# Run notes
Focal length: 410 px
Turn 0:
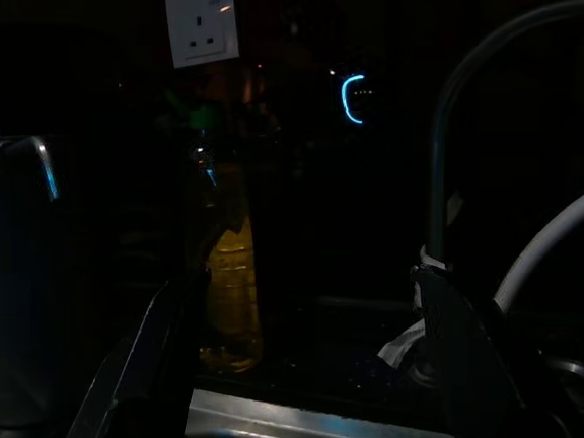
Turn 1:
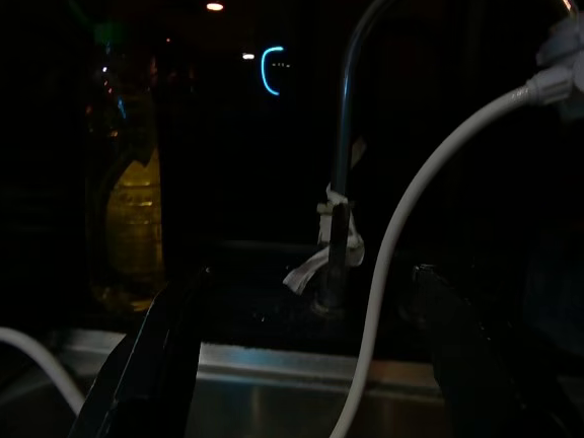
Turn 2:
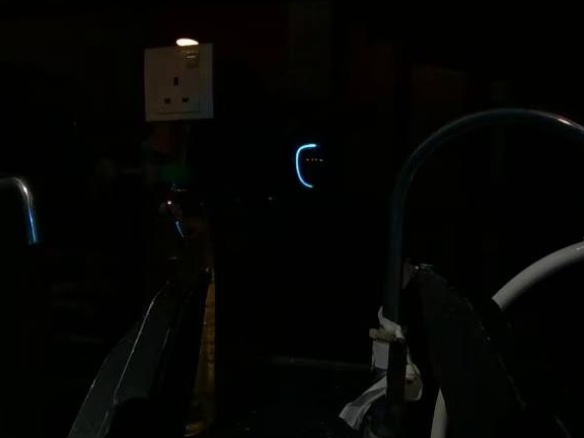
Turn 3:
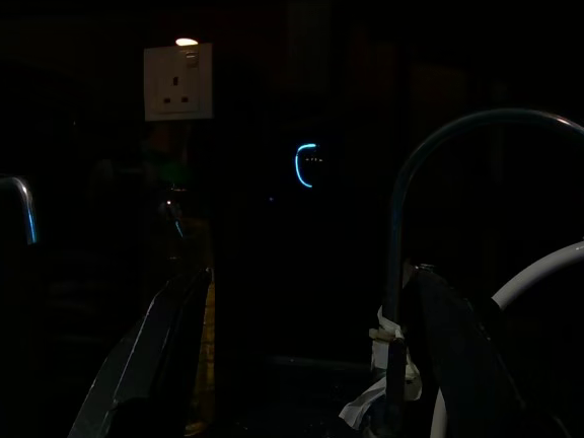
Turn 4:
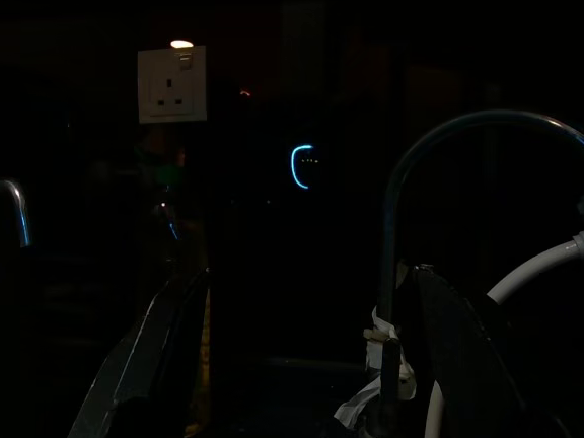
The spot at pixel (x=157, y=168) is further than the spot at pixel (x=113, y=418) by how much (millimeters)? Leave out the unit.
338
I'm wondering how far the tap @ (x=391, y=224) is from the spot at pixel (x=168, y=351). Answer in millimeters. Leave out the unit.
306
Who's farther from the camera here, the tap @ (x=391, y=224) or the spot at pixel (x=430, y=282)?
tap @ (x=391, y=224)
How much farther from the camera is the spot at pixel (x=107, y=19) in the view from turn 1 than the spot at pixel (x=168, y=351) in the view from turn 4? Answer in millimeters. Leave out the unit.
331
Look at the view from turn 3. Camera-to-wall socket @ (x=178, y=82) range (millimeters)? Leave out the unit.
446
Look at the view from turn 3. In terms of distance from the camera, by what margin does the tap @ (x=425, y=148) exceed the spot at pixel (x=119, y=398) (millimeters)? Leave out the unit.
264
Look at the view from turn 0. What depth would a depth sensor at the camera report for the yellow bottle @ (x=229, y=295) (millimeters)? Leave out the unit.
429
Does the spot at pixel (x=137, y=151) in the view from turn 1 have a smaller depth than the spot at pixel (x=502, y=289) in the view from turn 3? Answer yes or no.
No
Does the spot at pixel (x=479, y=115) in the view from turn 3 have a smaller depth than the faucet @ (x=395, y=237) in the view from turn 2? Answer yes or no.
Yes
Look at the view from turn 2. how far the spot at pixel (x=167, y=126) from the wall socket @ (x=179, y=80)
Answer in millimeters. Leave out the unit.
52
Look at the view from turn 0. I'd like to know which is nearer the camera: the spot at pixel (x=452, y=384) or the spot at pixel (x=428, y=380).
spot at pixel (x=452, y=384)
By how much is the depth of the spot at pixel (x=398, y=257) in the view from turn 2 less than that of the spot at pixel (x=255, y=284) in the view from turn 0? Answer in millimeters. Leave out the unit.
65
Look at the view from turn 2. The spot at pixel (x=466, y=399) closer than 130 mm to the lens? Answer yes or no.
Yes
